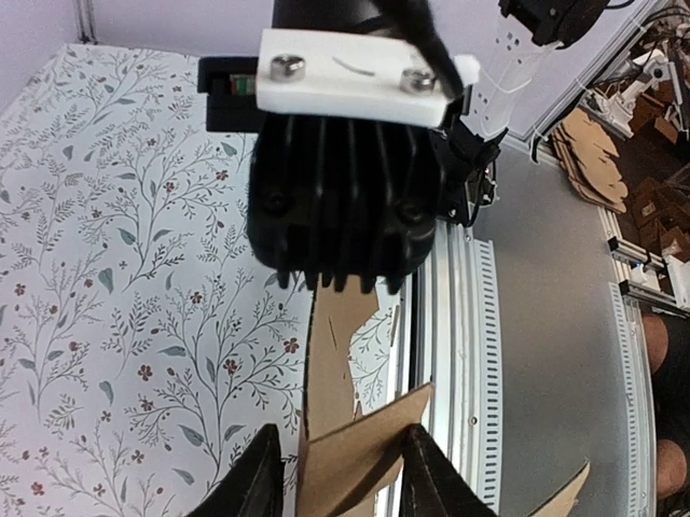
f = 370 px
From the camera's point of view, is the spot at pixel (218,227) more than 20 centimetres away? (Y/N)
Y
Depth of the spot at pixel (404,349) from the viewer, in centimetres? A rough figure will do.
~45 centimetres
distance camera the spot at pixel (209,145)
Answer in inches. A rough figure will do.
~20 inches
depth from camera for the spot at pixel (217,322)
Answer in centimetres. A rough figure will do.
~40 centimetres
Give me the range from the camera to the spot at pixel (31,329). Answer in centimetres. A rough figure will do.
~32 centimetres
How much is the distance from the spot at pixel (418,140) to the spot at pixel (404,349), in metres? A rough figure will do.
~0.41 metres
